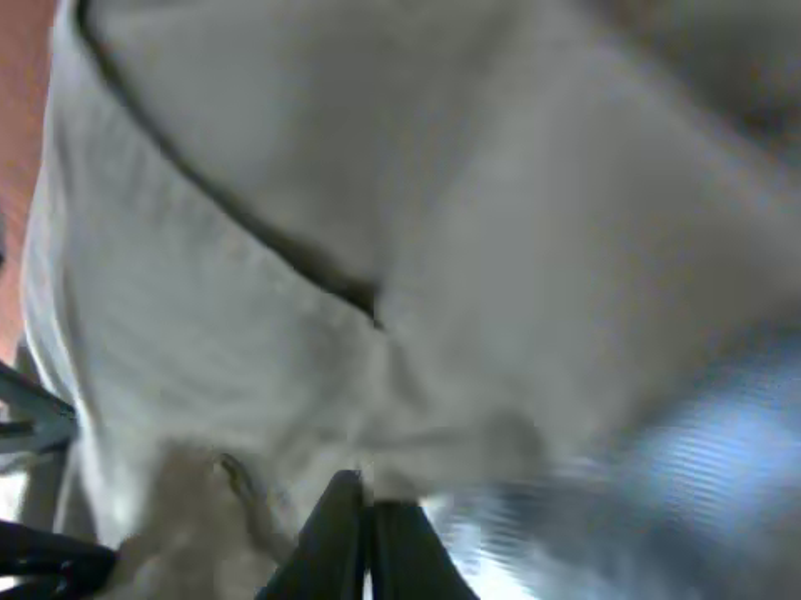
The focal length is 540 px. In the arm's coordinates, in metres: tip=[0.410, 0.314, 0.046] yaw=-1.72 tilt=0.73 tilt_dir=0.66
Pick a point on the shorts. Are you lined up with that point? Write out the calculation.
Shorts: at (259, 300)
Spot straight below the gripper: (487, 438)
Gap right in the image ≈ -0.081 m
Gap up in the image ≈ 0.038 m
Image right, in the arm's axes = (cos(yaw), sin(yaw)) = (cos(-1.72), sin(-1.72)) = (-0.149, -0.989)
Image up, in the arm's axes = (-sin(yaw), cos(yaw)) = (0.989, -0.149)
Move = gap right × image right + gap up × image up = -0.081 × (-0.149, -0.989) + 0.038 × (0.989, -0.149) = (0.050, 0.074) m
Goal = tip + move = (0.410, 0.314) + (0.050, 0.074) = (0.460, 0.388) m
Length of the move = √(0.050² + 0.074²) = 0.089 m
Lined up (within 0.02 m)? 0.089 ≥ 0.02, so no
